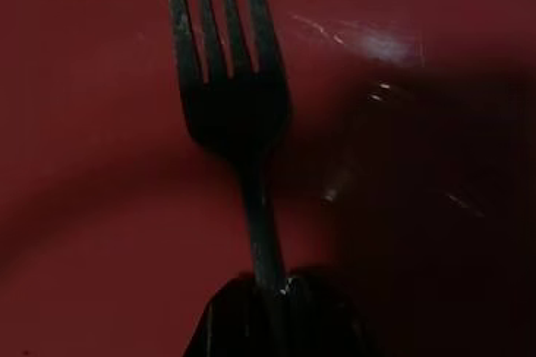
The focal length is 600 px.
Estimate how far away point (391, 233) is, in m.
0.116
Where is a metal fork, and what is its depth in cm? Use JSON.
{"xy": [237, 106], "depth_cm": 12.2}
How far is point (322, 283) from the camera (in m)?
0.103
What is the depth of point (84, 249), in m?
0.121
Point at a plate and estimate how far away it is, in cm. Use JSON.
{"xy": [0, 234], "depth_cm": 12.2}
